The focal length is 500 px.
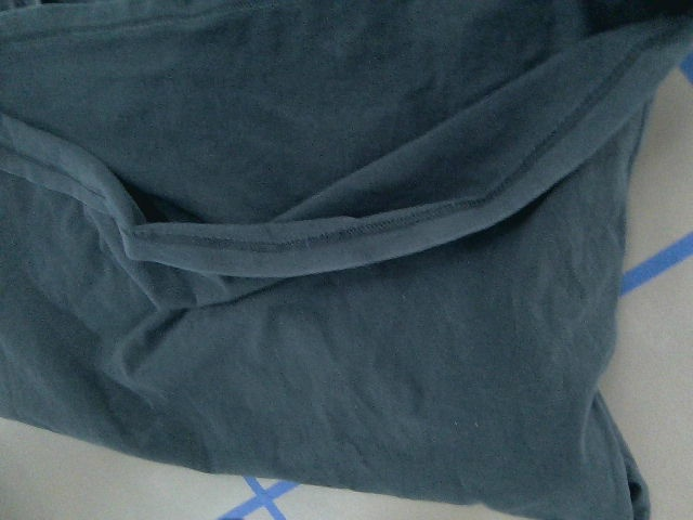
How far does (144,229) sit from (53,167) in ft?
0.392

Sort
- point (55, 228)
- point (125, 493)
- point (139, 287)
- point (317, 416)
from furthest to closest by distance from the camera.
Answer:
1. point (125, 493)
2. point (55, 228)
3. point (139, 287)
4. point (317, 416)

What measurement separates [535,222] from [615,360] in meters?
0.099

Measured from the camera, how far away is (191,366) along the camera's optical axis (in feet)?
1.144

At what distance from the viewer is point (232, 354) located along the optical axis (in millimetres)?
335

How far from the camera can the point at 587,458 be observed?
26.6cm

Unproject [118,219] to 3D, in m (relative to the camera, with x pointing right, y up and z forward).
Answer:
(-0.144, 0.025, 0.315)

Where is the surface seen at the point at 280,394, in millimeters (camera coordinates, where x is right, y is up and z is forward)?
(-44, -89, 326)

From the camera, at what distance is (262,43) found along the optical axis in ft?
0.970

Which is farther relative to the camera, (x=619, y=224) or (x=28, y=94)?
(x=28, y=94)

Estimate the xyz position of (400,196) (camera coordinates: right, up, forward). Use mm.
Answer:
(28, 34, 273)

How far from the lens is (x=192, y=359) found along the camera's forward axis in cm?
34.7

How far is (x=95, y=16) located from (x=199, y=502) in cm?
37.7

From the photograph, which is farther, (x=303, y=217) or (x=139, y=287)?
(x=139, y=287)

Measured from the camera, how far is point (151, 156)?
33.8 cm

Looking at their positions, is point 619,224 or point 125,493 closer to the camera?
point 619,224

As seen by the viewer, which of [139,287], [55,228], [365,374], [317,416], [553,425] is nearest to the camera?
[553,425]

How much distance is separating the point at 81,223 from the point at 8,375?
152 mm

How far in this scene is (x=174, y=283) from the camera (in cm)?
33.4

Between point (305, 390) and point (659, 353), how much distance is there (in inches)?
8.05

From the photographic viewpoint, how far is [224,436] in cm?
35.5

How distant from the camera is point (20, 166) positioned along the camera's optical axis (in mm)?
372

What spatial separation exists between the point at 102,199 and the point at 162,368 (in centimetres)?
12.4
